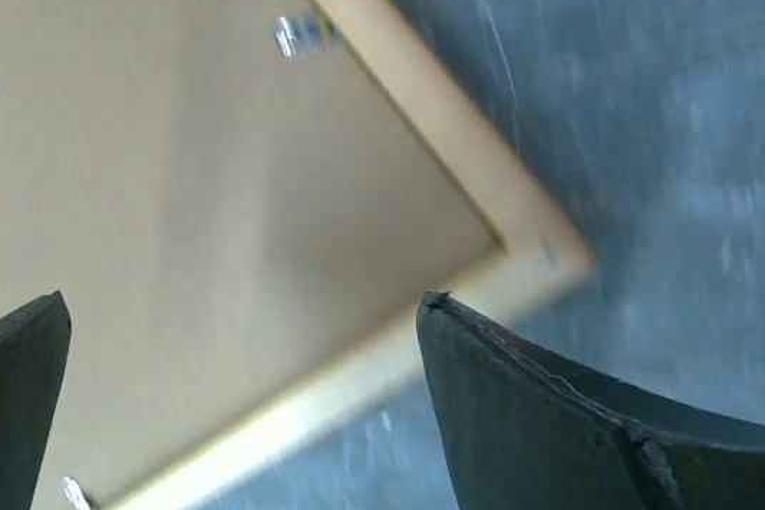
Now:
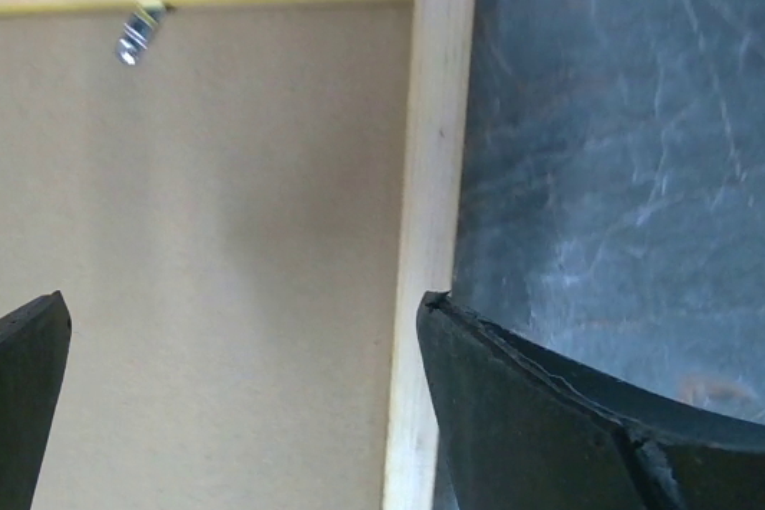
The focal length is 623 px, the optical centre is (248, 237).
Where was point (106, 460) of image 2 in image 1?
[221, 307]
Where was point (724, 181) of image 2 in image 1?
out of view
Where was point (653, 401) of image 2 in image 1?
on the gripper
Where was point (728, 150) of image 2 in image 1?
out of view
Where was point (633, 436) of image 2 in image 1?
on the gripper
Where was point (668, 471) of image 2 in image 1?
on the gripper
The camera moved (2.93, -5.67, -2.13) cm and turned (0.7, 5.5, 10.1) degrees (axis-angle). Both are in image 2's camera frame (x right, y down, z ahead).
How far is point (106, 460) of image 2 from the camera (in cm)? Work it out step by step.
Same point in image 1: (221, 307)
Lens distortion: small
Without the rotation = (221, 307) rotated by (-0.7, -5.5, -10.1) degrees = (174, 324)
Parallax in y = 324 - 460 = -136 px
Pixels from centre = 324 - 237 = 87 px
Depth = (focal length * move down - pixels from centre * move ahead) / parallax = (623 * (-5.67) - 87 * (-2.13)) / (-136) = (-3532.41 - (-185.31)) / (-136) = -3347.1 / (-136) = 24.6 cm
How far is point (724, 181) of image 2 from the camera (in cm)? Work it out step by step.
Same point in image 1: out of view, so can't triangulate
Depth by eye ~ 16.6 cm
